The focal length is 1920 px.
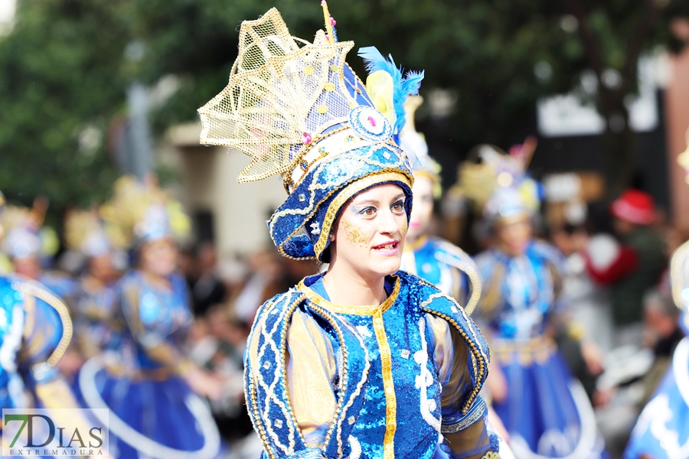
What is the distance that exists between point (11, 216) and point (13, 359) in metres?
10.0

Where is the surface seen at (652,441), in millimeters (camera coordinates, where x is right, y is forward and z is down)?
(1492, 9320, 1025)

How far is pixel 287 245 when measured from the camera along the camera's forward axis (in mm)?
5785

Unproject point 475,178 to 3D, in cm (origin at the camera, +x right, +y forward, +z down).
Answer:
(100, 1481, -39)

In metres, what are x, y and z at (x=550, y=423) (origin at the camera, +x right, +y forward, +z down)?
(1.48, 13.84, 1.40)

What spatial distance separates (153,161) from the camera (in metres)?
28.7

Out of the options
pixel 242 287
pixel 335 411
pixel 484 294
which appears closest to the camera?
pixel 335 411

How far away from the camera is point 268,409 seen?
200 inches

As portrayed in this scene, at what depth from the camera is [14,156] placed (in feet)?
111

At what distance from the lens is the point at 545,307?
46.6ft

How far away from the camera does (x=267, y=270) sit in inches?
927

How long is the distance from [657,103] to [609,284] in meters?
12.6

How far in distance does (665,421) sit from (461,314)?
3722 millimetres

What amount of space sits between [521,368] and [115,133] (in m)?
13.4

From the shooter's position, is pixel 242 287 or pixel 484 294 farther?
pixel 242 287

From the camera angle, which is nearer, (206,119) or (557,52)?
(206,119)

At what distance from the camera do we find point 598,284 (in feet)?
66.5

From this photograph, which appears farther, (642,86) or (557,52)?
(642,86)

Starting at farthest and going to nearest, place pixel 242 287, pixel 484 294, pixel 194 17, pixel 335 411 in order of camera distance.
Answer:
pixel 242 287 > pixel 194 17 > pixel 484 294 > pixel 335 411

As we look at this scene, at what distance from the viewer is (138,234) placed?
16031 mm

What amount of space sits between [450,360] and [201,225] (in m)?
41.0

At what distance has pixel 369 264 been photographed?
546cm

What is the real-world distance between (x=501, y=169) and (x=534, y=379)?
1.59m
